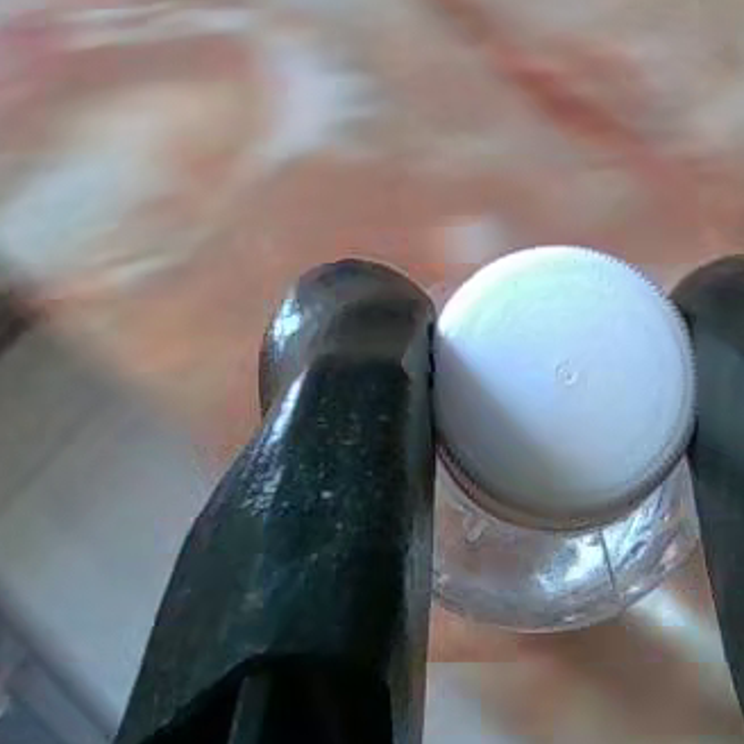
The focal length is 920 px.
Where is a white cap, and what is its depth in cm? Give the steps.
Position in the image: (563, 354)
Edge pixels: (564, 248), (564, 525)
Span in the image = 525 − 248 = 277 px
Actual span ≈ 2.9 cm
Depth = focal length × actual span / span in the image = 920 × 2.9 / 277 = 9.6 cm
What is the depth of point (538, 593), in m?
0.12
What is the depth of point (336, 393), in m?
0.07
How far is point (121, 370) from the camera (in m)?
0.24
